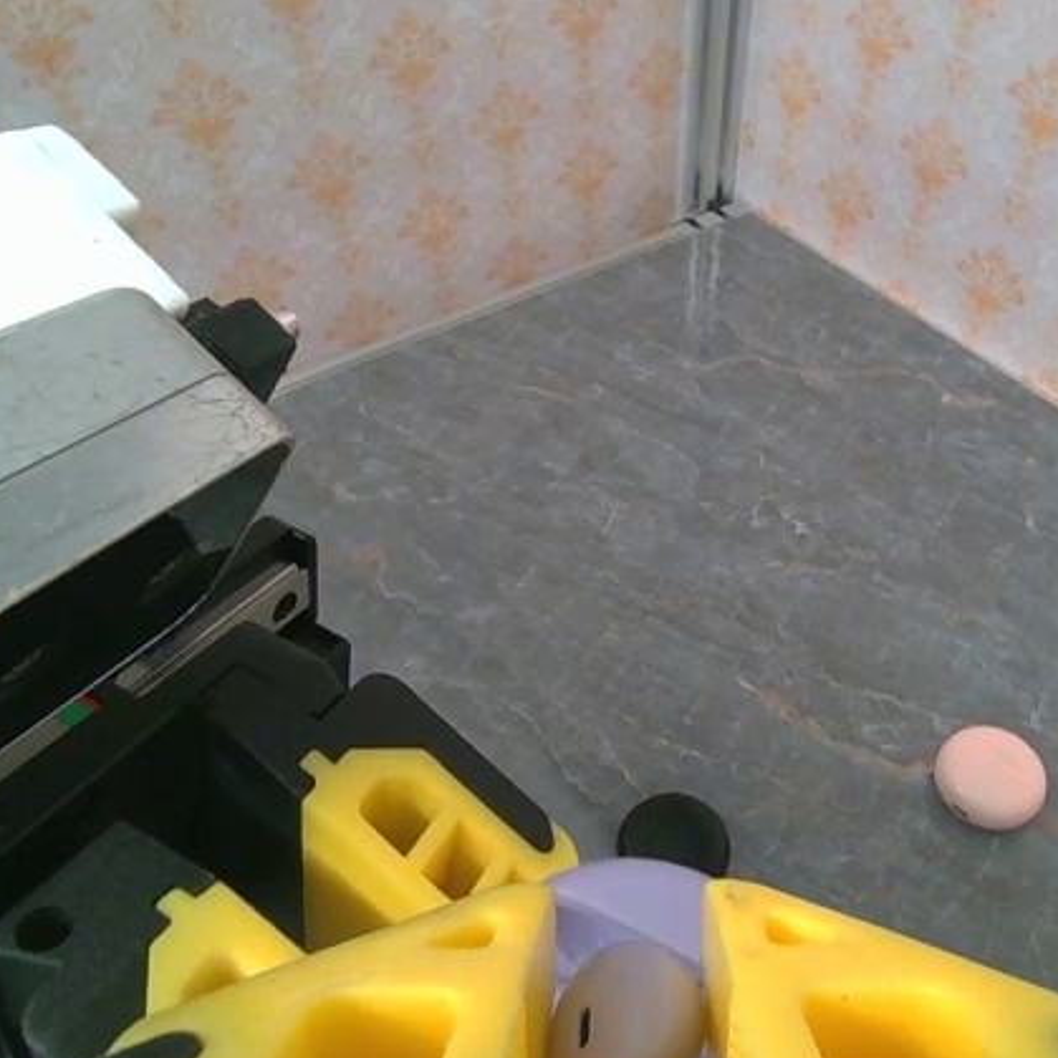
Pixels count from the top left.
- width of the closed pink round case at pixel (x=991, y=776)? A rough figure will do.
- approximately 5 centimetres
- Looking at this photo, what's the depth of the closed pink round case at pixel (x=991, y=776)? A rough figure will do.
- approximately 45 centimetres
- How far is it from the closed pink round case at pixel (x=991, y=776) over to the black round case at pixel (x=670, y=832)? A rough figure will do.
- approximately 15 centimetres
- Give me the range from the camera to the black round case at pixel (x=670, y=832). A rough figure will do.
- approximately 43 centimetres
